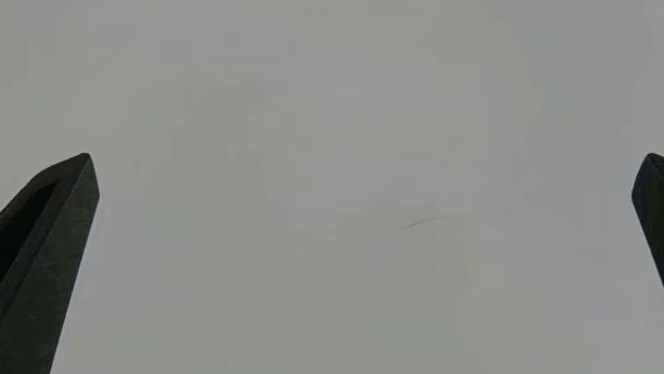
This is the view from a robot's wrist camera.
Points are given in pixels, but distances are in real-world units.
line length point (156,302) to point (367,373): 8 cm
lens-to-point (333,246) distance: 29 cm
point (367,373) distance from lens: 24 cm
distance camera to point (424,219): 31 cm
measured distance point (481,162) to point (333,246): 9 cm
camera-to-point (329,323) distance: 26 cm
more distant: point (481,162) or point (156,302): Point (481,162)
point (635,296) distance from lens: 28 cm
